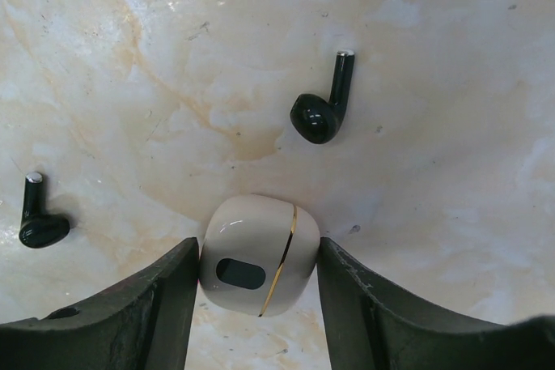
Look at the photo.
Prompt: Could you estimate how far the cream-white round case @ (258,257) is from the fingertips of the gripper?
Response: 19 mm

